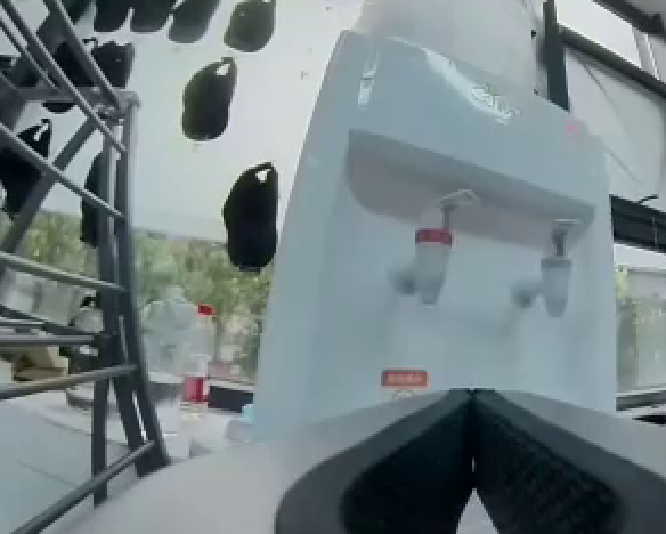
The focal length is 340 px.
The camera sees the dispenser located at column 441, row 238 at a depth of 21 cm.
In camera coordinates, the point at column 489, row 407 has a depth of 9 cm.
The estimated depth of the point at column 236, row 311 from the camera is 88 cm.
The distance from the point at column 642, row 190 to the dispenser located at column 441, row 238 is 134 cm.
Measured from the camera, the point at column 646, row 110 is 100 cm away.
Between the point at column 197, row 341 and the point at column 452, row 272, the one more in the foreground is the point at column 452, row 272.
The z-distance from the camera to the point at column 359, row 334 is 24 cm.
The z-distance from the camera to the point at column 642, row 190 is 93 cm.
